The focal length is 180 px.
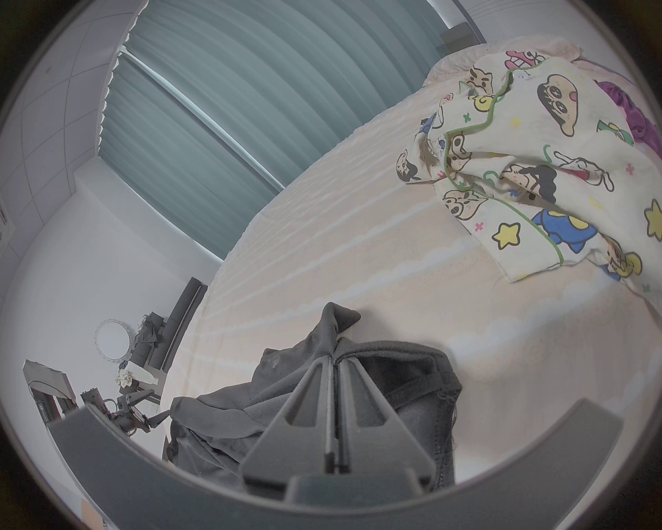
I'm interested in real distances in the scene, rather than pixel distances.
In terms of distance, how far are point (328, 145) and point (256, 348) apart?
1.45m

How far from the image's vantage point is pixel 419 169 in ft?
0.62

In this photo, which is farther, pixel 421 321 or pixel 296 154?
pixel 296 154

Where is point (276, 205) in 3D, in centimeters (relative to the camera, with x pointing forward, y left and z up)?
(95.1, 29.6, 33.3)

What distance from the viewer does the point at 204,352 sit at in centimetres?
41.3

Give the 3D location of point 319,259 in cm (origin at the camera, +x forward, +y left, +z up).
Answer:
(27.6, 1.6, 0.9)

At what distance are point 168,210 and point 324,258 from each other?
8.327 ft

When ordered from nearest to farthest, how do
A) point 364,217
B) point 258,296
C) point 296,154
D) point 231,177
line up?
point 364,217 < point 258,296 < point 296,154 < point 231,177

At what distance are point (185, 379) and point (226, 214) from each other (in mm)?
1793

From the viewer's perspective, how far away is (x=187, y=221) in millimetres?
1833

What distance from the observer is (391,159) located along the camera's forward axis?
1.046 ft

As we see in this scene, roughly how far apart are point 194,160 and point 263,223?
131.6 cm

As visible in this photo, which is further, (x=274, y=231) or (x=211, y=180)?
(x=211, y=180)

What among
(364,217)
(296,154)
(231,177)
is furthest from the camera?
(231,177)

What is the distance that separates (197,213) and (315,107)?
1702 mm

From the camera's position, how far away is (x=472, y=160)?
118 mm

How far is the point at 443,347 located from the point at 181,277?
105.36 inches

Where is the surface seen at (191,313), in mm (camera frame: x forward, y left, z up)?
(1723, 1601, -556)

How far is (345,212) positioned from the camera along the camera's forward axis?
1.016ft

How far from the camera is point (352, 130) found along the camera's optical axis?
3.691ft

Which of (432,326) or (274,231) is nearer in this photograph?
(432,326)

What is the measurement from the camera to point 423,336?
0.11 metres

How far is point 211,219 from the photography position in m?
1.84
